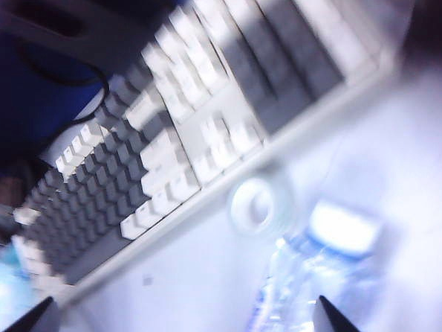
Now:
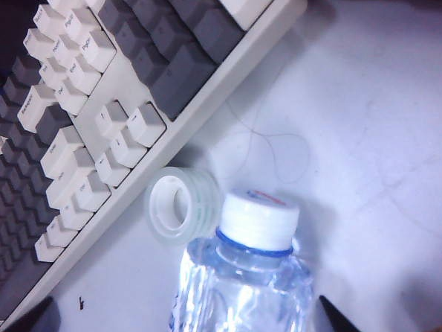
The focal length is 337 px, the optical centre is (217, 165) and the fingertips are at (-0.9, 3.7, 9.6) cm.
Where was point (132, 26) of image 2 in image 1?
[251, 65]
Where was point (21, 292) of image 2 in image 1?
[95, 263]
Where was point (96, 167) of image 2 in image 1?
[192, 166]
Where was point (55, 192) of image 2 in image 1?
[150, 181]
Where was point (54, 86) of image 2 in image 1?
[167, 97]
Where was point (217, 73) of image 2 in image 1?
[317, 113]
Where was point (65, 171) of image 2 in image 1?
[163, 165]
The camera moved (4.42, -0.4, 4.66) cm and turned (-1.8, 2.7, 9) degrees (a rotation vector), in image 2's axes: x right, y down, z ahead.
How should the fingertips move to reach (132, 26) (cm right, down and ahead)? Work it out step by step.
In image 1: (251, 65)
Lens distortion: small
With the camera's turn undone = (251, 65) rotated by (1.8, -2.7, -9) degrees = (218, 51)
Shift in x = 218 - 132 = 86 px
Pixels from centre = 218 - 217 = 1 px
Depth = (focal length · move right - pixels from centre · move ahead) / shift = (337 · 4.42 - 1 · 4.66) / 86 = (1489.54 - 4.66) / 86 = 1484.88 / 86 = 17.3 cm
Right of the camera = (x - centre x) · depth / focal length = (132 - 217) · 17.3 / 337 = -4.4 cm
Down from the camera = (y - centre y) · depth / focal length = (26 - 165) · 17.3 / 337 = -7.1 cm
From the fingertips = (right, down, depth) - fingertips = (-4.4, -7.1, 17.3) - (-0.9, 3.7, 9.6) = (-3.5, -10.8, 7.7) cm
Would closing now pinch that exact spot? no
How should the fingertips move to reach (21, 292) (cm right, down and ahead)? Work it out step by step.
In image 1: (95, 263)
Lens distortion: small
With the camera's turn undone = (95, 263) rotated by (1.8, -2.7, -9) degrees = (94, 272)
Shift in x = 94 - 21 = 73 px
Pixels from centre = 94 - 217 = -123 px
Depth = (focal length · move right - pixels from centre · move ahead) / shift = (337 · 4.42 - (-123) · 4.66) / 73 = (1489.54 - (-573.18)) / 73 = 2062.72 / 73 = 28.3 cm
Right of the camera = (x - centre x) · depth / focal length = (21 - 217) · 28.3 / 337 = -16.5 cm
Down from the camera = (y - centre y) · depth / focal length = (292 - 165) · 28.3 / 337 = 10.7 cm
From the fingertips = (right, down, depth) - fingertips = (-16.5, 10.7, 28.3) - (-0.9, 3.7, 9.6) = (-15.6, 7.0, 18.7) cm
Would closing now pinch that exact spot? no
